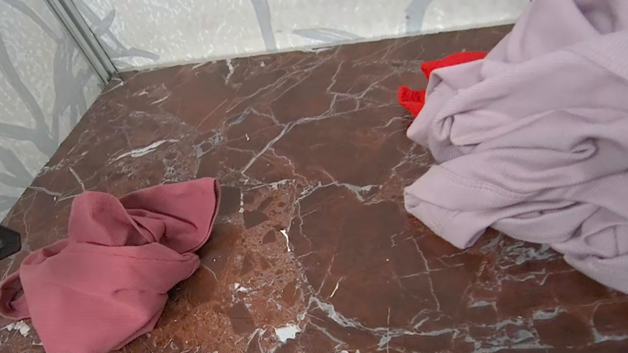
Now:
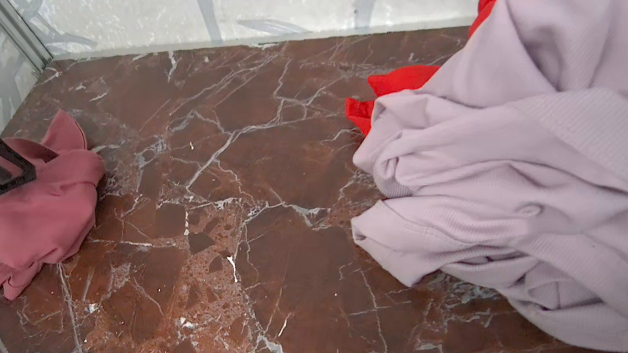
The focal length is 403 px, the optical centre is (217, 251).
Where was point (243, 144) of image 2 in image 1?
[297, 133]
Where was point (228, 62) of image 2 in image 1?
[283, 66]
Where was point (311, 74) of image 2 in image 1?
[364, 72]
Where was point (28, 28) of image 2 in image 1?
[98, 44]
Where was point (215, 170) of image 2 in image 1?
[270, 157]
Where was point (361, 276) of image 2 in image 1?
[412, 243]
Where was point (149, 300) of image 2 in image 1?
[204, 269]
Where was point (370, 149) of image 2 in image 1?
[423, 120]
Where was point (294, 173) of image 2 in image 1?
[346, 157]
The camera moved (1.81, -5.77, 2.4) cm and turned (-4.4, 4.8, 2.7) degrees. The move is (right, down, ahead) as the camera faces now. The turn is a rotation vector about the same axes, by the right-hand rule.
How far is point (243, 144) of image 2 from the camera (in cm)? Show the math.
In image 1: (297, 133)
Lens distortion: small, but non-square pixels can throw off triangulation
Depth by eye ≈ 43.9 cm
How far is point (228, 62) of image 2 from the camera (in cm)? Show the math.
In image 1: (283, 66)
Lens distortion: small, but non-square pixels can throw off triangulation
Depth by eye ≈ 51.6 cm
